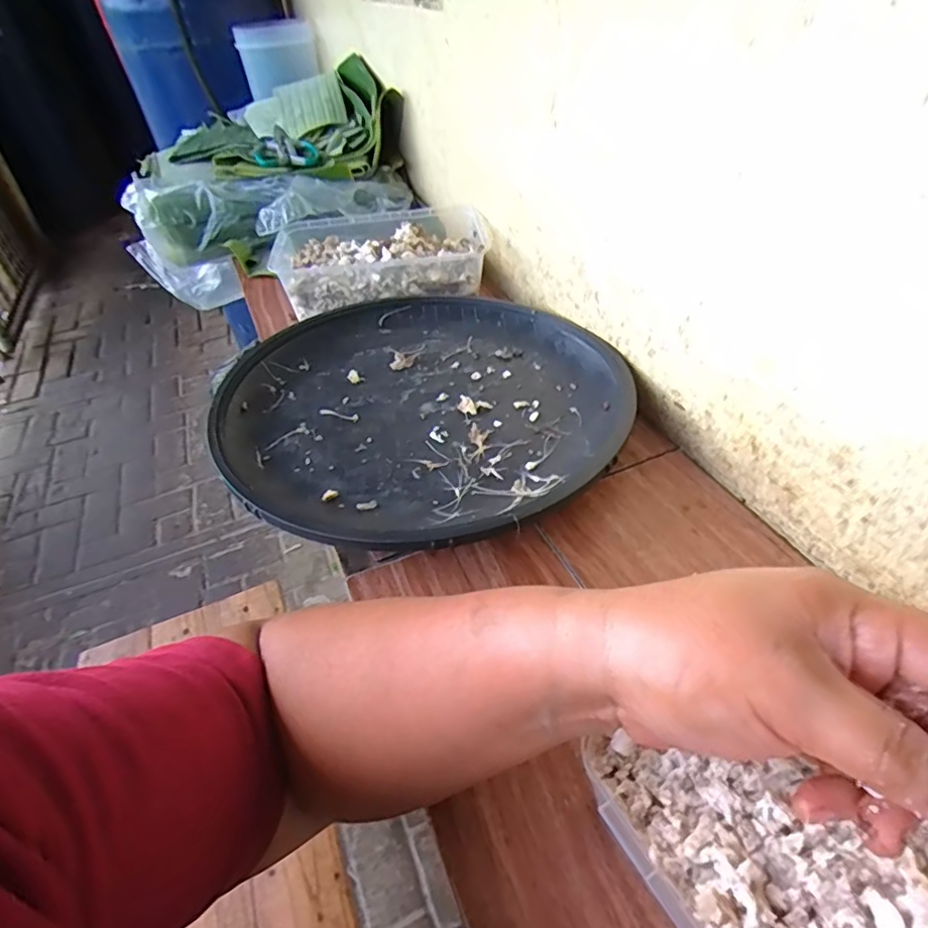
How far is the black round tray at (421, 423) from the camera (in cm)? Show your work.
Opposite edges: (206, 420), (635, 420)
Physical span ≈ 40.4 cm
Span in pixels = 635 - 206 = 429 px
Focal length ≈ 560 px
Depth = focal length × physical span / span in pixels = 560 × 40.4 / 429 = 52.7 cm
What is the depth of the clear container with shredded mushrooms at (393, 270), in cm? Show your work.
Opposite edges: (269, 267), (489, 235)
Physical span ≈ 28.6 cm
Span in pixels = √((489 - 269)² + (267 - 235)²) = 222 px
Depth = focal length × physical span / span in pixels = 560 × 28.6 / 222 = 72.1 cm
